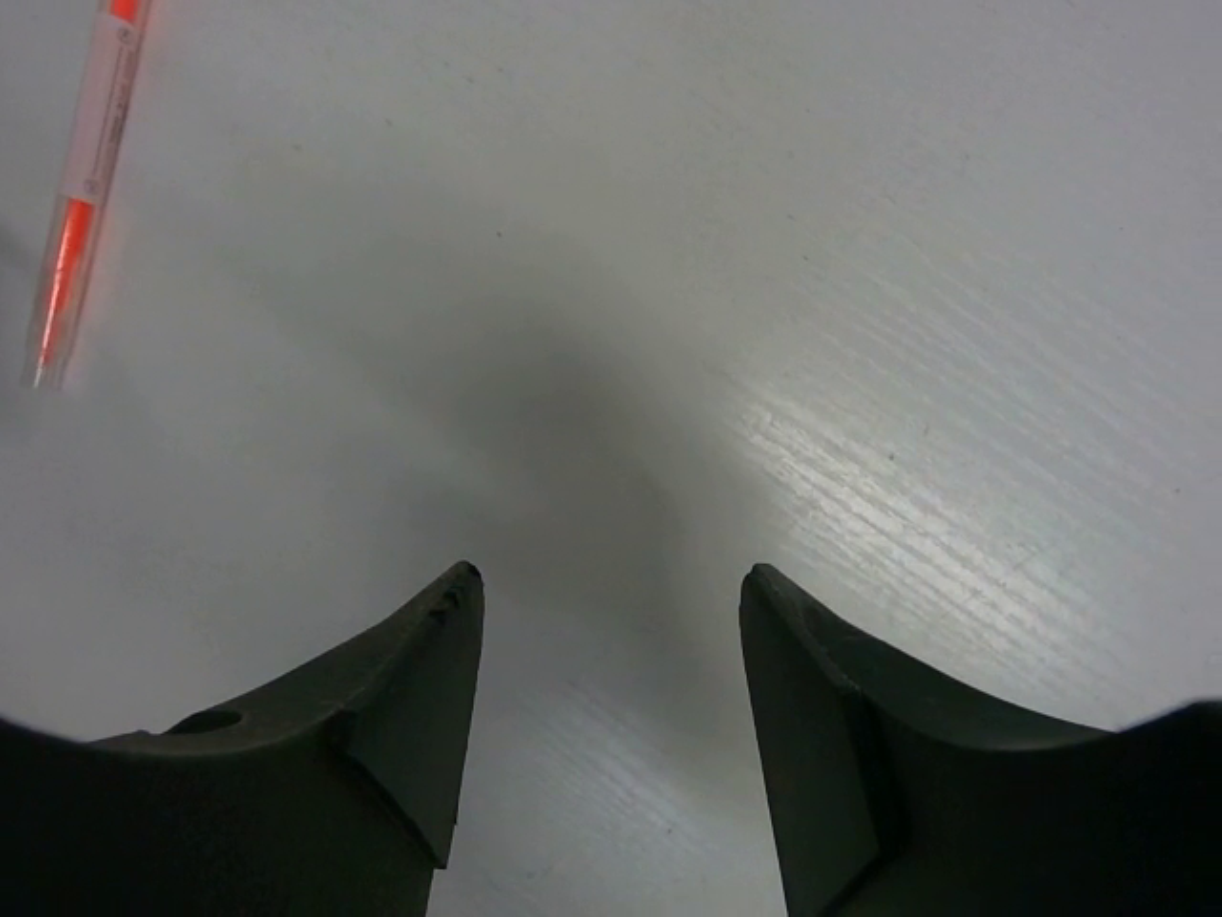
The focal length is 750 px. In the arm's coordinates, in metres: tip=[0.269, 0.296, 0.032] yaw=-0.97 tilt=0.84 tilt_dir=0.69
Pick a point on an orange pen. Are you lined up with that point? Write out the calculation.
Orange pen: at (107, 81)
Where the gripper would land if lowered straight down: (630, 553)
Gap right in the image ≈ -0.138 m
Gap up in the image ≈ 0.126 m
Image right, in the arm's axes = (cos(yaw), sin(yaw)) = (cos(-0.97), sin(-0.97)) = (0.565, -0.825)
Image up, in the arm's axes = (-sin(yaw), cos(yaw)) = (0.825, 0.565)
Move = gap right × image right + gap up × image up = -0.138 × (0.565, -0.825) + 0.126 × (0.825, 0.565) = (0.026, 0.185) m
Target = tip + move = (0.269, 0.296) + (0.026, 0.185) = (0.295, 0.481) m
Distance to move = √(0.026² + 0.185²) = 0.187 m
Lined up (within 0.02 m)? 0.187 ≥ 0.02, so no
